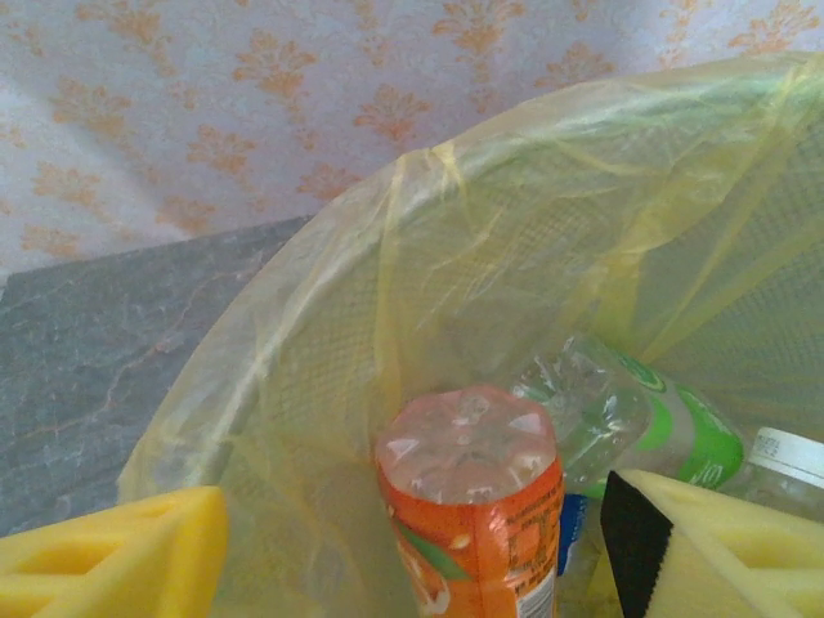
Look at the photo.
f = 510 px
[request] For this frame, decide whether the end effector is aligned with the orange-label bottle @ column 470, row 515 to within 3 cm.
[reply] No
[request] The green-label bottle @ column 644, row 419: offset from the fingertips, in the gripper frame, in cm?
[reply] Shift 9.2 cm to the right, 5.3 cm down and 9.2 cm forward.
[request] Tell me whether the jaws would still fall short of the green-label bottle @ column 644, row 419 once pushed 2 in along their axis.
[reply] Yes
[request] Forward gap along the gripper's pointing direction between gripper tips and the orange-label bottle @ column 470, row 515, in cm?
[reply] Still 3.8 cm.
